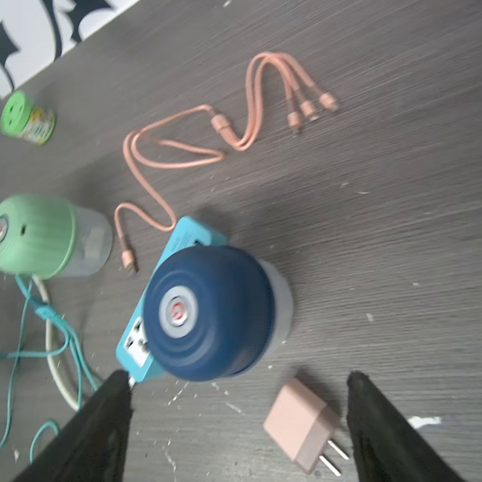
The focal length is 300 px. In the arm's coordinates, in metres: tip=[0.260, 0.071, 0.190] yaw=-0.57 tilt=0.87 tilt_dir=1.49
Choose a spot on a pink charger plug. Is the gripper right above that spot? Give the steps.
Pink charger plug: pixel (302, 427)
Spot straight below the gripper: (361, 337)
Gap right in the picture ≈ -0.044 m
Gap up in the picture ≈ -0.060 m
Picture right, in the arm's axes = (cos(yaw), sin(yaw)) = (cos(-0.57), sin(-0.57)) = (0.842, -0.540)
Picture up, in the arm's axes = (-sin(yaw), cos(yaw)) = (0.540, 0.842)
Move = gap right × picture right + gap up × picture up = -0.044 × (0.842, -0.540) + (-0.060) × (0.540, 0.842) = (-0.069, -0.027) m
New position = tip + move = (0.260, 0.071) + (-0.069, -0.027) = (0.191, 0.044) m
Distance to move = √((-0.069)² + (-0.027)²) = 0.074 m
Lined up (within 0.02 m)? 0.074 ≥ 0.02, so no
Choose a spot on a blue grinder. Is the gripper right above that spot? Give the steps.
Blue grinder: pixel (208, 313)
Spot straight below the gripper: (361, 337)
Gap right in the picture ≈ -0.065 m
Gap up in the picture ≈ 0.019 m
Picture right, in the arm's axes = (cos(yaw), sin(yaw)) = (cos(-0.57), sin(-0.57)) = (0.842, -0.540)
Picture up, in the arm's axes = (-sin(yaw), cos(yaw)) = (0.540, 0.842)
Move = gap right × picture right + gap up × picture up = -0.065 × (0.842, -0.540) + 0.019 × (0.540, 0.842) = (-0.044, 0.051) m
New position = tip + move = (0.260, 0.071) + (-0.044, 0.051) = (0.216, 0.122) m
Distance to move = √((-0.044)² + 0.051²) = 0.067 m
Lined up (within 0.02 m)? 0.067 ≥ 0.02, so no
